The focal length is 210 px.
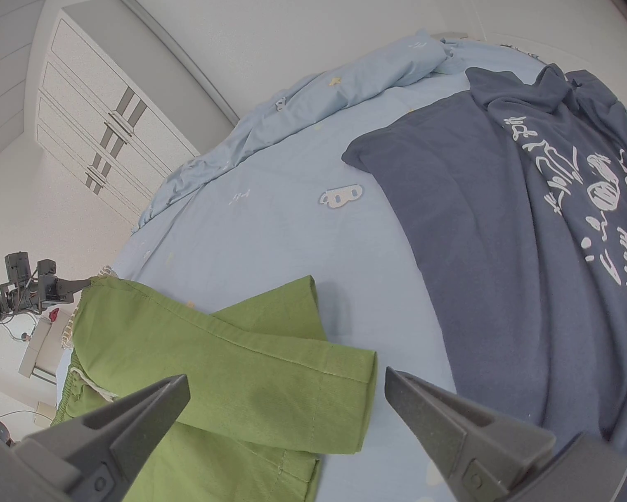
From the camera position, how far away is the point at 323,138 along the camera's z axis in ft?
1.235

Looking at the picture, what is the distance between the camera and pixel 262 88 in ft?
4.181

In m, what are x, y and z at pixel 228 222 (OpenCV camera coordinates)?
(-0.139, -0.048, 0.336)

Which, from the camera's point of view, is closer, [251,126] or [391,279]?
[391,279]

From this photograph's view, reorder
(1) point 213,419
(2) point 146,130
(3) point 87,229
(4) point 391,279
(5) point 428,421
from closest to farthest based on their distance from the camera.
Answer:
1. (5) point 428,421
2. (1) point 213,419
3. (4) point 391,279
4. (2) point 146,130
5. (3) point 87,229

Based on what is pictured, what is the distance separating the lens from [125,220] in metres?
1.823

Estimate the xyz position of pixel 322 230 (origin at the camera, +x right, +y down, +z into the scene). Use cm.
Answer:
(0.9, -2.0, 21.3)

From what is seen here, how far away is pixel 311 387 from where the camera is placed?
0.307 ft

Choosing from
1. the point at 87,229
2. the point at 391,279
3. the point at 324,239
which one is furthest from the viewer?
the point at 87,229

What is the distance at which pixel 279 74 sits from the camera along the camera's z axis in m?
1.193

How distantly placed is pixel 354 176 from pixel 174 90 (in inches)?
60.86

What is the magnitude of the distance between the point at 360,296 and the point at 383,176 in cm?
12.5

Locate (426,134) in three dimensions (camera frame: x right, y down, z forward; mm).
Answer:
(130, -131, 218)

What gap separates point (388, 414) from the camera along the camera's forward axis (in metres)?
0.093

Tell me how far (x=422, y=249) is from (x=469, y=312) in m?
0.055

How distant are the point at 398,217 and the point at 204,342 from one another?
182mm

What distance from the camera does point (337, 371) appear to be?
0.311ft

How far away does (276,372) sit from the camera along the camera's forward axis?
105 millimetres

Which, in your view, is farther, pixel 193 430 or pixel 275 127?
pixel 275 127

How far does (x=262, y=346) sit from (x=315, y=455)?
71 mm

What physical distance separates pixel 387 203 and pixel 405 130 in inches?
4.51

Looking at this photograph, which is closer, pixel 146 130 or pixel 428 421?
pixel 428 421

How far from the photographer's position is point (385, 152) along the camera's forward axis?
0.221m
